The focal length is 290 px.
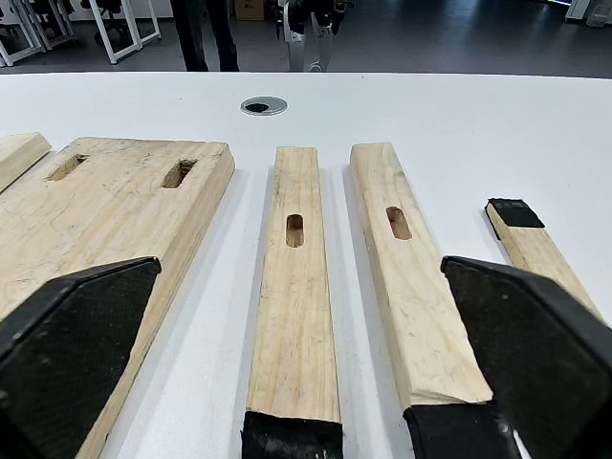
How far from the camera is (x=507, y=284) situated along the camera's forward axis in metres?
0.067

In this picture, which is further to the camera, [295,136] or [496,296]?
[295,136]

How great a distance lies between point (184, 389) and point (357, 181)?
0.588 feet

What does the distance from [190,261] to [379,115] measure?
285 mm

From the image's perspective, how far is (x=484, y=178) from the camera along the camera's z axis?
0.839 ft

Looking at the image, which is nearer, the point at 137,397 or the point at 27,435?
the point at 27,435

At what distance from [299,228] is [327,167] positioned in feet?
0.330

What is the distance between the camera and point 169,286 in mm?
165

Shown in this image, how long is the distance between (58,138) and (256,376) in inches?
13.98

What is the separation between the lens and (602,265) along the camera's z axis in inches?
7.41

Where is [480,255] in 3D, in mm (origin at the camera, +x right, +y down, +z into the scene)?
(118, 6, 195)

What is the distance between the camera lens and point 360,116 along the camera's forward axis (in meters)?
0.348

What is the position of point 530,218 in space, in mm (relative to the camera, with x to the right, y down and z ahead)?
(157, -20, 202)

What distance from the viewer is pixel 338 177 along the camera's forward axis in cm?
25.9

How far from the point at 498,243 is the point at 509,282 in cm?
16.3

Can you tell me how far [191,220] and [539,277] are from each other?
0.180 m

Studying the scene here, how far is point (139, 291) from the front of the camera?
8.7cm

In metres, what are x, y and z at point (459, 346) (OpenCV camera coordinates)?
(0.067, 0.043, 0.126)

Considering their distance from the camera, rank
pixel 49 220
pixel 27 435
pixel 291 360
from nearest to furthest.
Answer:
pixel 27 435 → pixel 291 360 → pixel 49 220

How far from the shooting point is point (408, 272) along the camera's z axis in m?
0.155

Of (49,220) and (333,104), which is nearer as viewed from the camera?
(49,220)

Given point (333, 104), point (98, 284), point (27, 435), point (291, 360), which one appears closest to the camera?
point (27, 435)

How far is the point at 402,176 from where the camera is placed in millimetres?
223
